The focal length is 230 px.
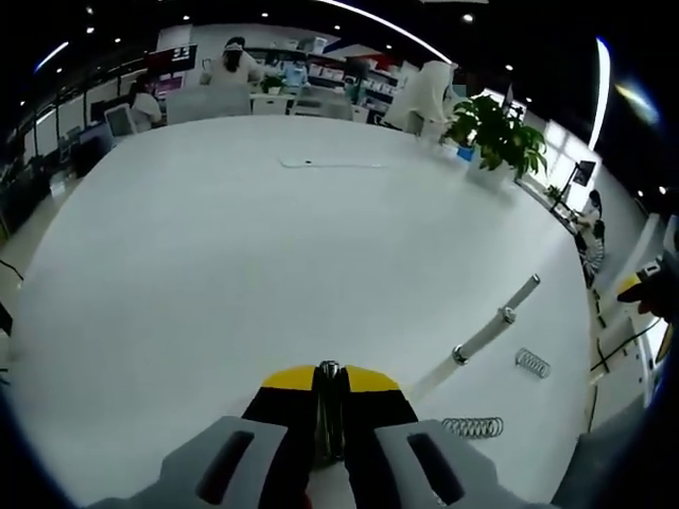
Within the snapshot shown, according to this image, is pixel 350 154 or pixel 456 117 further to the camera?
pixel 456 117

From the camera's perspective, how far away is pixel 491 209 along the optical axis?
0.450 m

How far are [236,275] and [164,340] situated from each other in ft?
0.249

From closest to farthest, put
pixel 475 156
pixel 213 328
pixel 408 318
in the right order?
1. pixel 213 328
2. pixel 408 318
3. pixel 475 156

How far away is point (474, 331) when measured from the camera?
6.63 inches

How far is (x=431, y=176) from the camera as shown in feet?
1.605

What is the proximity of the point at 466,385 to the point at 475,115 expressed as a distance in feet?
2.557

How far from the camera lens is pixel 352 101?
3.317 meters

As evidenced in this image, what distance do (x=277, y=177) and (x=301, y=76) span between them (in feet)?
14.082

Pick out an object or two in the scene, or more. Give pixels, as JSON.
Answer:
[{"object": "held pin", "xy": [330, 387]}]

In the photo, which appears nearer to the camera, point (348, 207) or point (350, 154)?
point (348, 207)

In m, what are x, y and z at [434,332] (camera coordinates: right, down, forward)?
(0.080, 0.054, 0.161)

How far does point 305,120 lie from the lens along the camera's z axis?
733 mm

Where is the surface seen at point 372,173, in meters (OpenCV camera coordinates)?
(0.072, -0.168, 0.389)

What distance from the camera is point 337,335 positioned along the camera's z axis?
14.6 cm

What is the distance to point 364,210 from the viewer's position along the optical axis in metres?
0.275

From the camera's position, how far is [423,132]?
0.759m

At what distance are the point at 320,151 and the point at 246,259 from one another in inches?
13.73
